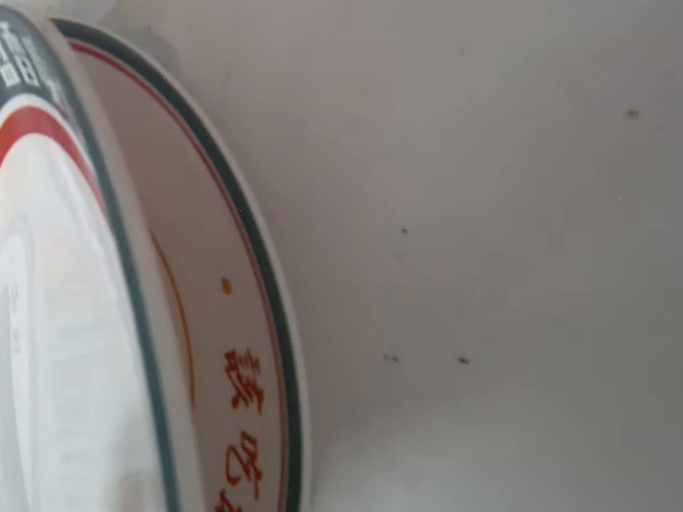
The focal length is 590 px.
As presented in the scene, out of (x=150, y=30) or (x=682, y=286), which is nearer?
(x=682, y=286)

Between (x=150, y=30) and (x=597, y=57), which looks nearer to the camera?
(x=597, y=57)

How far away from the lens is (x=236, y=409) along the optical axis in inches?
4.80

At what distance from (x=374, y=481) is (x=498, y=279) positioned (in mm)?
44

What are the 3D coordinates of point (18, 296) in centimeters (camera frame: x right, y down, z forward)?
(-8.9, 1.1, 14.7)

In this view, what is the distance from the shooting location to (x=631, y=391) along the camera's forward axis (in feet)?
0.356

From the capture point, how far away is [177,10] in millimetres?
136

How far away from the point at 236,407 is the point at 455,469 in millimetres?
41

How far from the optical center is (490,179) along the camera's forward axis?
11.4 cm

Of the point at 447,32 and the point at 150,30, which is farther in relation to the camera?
the point at 150,30

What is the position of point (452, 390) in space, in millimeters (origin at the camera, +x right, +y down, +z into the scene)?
(18, 23, 118)

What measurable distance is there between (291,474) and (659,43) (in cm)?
8.6

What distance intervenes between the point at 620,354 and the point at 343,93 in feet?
0.198

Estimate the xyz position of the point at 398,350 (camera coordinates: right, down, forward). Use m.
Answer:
(0.009, 0.017, 0.121)

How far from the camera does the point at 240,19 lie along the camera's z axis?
0.130m

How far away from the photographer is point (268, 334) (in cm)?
11.6

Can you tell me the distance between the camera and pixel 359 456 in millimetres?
126

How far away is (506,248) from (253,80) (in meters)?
0.059

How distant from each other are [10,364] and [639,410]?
14.4cm

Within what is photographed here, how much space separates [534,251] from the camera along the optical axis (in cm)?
11.2

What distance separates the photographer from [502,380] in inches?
4.54
